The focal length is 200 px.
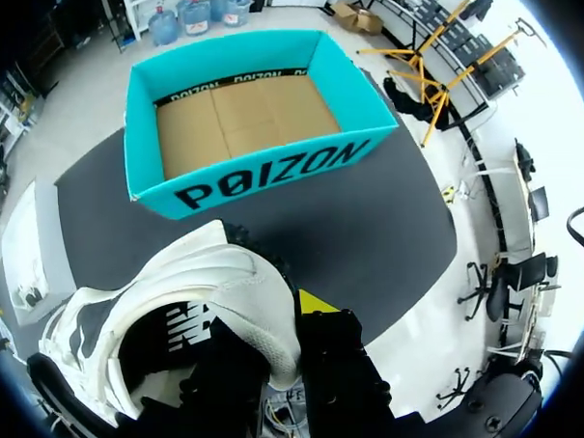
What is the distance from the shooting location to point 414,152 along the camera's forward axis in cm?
48.8

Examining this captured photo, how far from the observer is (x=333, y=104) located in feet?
1.36

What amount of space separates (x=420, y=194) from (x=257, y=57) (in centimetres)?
52.1

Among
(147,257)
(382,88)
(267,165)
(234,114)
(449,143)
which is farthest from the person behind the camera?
(449,143)

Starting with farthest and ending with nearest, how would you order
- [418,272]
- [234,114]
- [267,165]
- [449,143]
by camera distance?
[449,143] → [418,272] → [234,114] → [267,165]

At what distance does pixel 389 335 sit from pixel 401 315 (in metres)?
1.09

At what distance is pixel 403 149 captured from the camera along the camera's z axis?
47.9 cm

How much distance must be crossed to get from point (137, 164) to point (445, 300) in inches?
83.51

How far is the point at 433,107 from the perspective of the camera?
149.9 centimetres

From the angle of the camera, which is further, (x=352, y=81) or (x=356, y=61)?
(x=356, y=61)

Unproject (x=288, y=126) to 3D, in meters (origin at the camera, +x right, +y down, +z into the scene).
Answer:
(-0.008, -0.197, 0.407)

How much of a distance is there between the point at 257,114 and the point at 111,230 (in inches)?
15.80

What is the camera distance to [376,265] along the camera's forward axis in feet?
1.34

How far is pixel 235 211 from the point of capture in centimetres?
36.3

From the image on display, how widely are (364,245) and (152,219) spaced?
1.411ft

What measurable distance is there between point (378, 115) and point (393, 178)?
0.630 feet

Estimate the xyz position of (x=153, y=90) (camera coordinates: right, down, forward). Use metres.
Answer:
(-0.290, -0.273, 0.293)

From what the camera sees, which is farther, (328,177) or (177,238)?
(328,177)

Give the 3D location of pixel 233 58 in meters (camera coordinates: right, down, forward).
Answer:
(-0.120, -0.335, 0.315)

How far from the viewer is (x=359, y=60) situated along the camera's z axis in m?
1.56

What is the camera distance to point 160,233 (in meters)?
0.33

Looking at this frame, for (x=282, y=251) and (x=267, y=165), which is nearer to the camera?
(x=267, y=165)

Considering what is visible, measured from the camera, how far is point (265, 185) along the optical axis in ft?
1.18
